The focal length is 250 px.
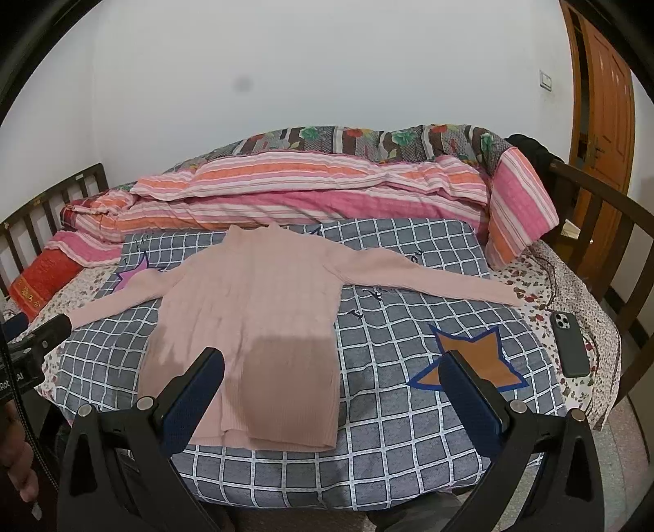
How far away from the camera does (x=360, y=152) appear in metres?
0.67

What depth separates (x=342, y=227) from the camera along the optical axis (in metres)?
0.60

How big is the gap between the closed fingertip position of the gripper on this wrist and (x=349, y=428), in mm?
202

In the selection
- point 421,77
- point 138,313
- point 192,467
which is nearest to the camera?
point 192,467

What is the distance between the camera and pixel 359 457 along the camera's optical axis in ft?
0.80

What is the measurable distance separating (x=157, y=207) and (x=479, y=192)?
3.053 feet

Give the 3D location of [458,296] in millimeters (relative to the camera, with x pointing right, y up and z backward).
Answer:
(246, -34, -445)

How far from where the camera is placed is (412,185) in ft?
1.93

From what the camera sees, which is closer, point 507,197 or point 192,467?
point 192,467

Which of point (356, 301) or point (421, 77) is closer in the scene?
point (356, 301)

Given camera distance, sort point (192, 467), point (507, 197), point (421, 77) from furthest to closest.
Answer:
point (421, 77)
point (507, 197)
point (192, 467)

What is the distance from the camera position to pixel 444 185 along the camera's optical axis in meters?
0.57

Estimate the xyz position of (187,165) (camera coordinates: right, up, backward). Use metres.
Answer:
(-0.495, 0.387, -0.700)

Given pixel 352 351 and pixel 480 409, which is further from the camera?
pixel 352 351

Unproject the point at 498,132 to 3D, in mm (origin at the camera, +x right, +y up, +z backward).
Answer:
(603, 530, -653)

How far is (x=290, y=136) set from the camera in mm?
674

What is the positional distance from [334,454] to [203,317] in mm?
314

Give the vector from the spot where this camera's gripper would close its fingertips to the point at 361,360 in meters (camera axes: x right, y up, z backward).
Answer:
(0.039, -0.076, -0.203)

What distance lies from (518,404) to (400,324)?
333 millimetres

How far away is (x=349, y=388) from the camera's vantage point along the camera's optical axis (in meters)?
0.30

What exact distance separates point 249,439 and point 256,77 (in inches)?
38.72

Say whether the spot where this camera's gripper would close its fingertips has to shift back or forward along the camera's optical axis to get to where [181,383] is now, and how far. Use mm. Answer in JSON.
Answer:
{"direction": "back", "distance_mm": 55}

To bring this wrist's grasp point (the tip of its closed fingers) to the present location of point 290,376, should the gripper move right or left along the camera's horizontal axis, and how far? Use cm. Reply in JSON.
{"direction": "left", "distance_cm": 5.5}

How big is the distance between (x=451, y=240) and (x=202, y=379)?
0.60 metres

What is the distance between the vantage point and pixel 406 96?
63.3 centimetres

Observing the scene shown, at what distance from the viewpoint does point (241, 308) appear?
429 millimetres

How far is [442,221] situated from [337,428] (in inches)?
20.28
